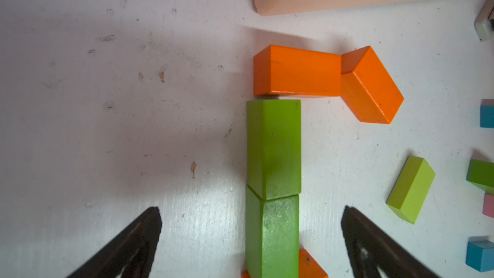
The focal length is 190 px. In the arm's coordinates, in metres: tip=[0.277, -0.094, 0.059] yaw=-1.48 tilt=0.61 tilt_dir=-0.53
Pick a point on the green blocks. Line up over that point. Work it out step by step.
Green blocks: at (273, 147)
Going straight down, the gripper lands at: (224, 185)
Gap right in the image: about 0.024 m
Gap up in the image: about 0.030 m
Image right, in the arm's axes = (cos(yaw), sin(yaw)) = (cos(-1.48), sin(-1.48)) = (0.091, -0.996)
Image up, in the arm's axes = (-sin(yaw), cos(yaw)) = (0.996, 0.091)
Move = gap right * image right + gap up * image up = 0.024 * (0.091, -0.996) + 0.030 * (0.996, 0.091) = (0.032, -0.021) m
Goal = tip + move = (0.277, -0.094) + (0.032, -0.021) = (0.309, -0.115) m
Distance to move = sqrt(0.032^2 + (-0.021)^2) = 0.038 m
Lined up before moving (within 0.02 m)? 0.038 >= 0.02, so no
